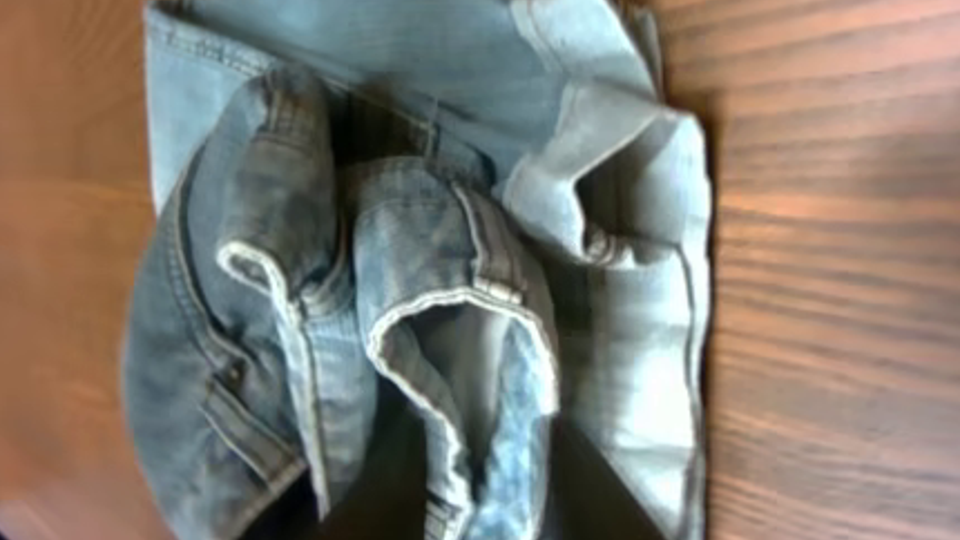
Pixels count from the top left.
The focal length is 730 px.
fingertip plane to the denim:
10.7 centimeters.
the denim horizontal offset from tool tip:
Left by 1.5 centimeters.
